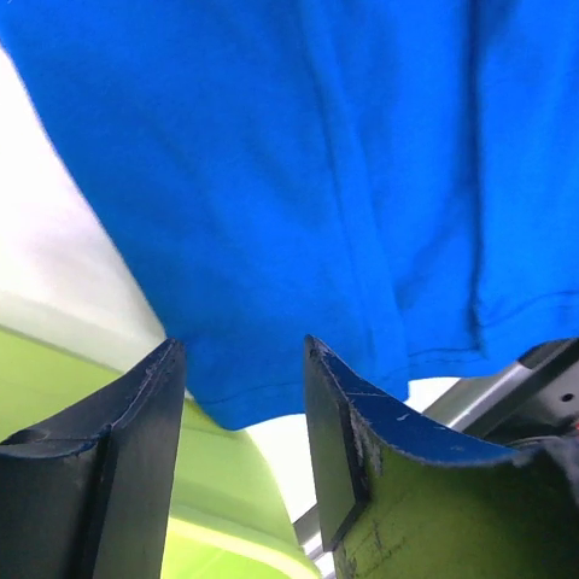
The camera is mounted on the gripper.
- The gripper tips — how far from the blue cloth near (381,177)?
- 8.3 centimetres
